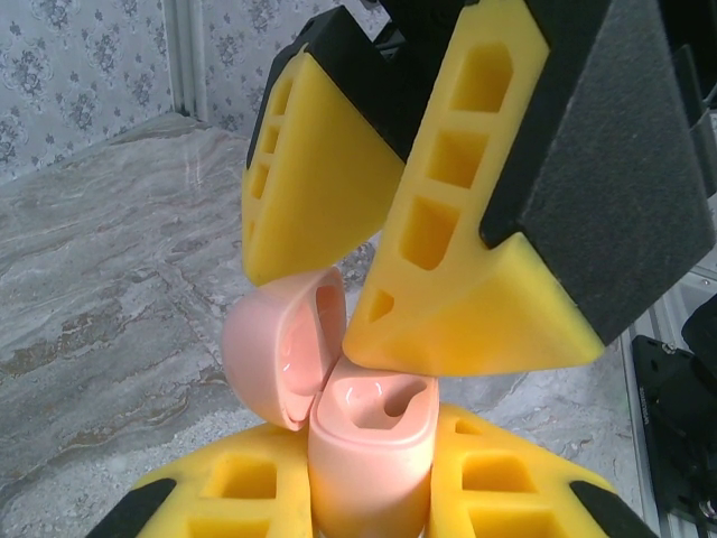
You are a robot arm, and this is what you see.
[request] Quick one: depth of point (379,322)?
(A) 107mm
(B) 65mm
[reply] B
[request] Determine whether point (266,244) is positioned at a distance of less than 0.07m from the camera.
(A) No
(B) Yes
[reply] A
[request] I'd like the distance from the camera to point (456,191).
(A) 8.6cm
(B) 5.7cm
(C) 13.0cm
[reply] B
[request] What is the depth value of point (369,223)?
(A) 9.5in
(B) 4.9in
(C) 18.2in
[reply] B
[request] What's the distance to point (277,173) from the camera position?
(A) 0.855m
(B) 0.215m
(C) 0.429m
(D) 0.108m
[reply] D
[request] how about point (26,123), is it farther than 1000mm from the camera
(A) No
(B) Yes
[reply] A
